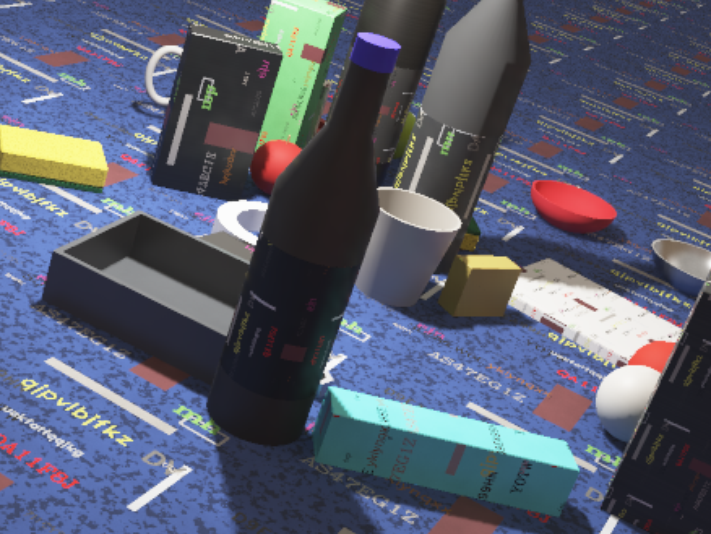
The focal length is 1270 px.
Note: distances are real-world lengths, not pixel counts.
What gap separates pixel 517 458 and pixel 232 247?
349 millimetres

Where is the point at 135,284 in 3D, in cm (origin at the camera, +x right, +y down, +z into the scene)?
(-18.9, 1.5, 107.8)

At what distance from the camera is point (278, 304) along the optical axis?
878mm

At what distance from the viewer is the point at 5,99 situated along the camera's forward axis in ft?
4.544

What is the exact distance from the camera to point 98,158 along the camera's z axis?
4.066 ft

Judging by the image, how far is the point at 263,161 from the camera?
1.344 metres

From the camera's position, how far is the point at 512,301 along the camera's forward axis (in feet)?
4.280

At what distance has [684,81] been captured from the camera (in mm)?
2672

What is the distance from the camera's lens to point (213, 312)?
1.078m

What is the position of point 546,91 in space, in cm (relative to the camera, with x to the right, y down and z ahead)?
(32.7, -30.3, 221.8)

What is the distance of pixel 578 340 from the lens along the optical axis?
1271 mm

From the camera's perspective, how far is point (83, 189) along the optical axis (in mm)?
1226

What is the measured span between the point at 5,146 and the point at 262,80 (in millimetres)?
264

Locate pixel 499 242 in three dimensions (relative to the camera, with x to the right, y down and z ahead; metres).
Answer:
(0.163, -0.028, 1.463)
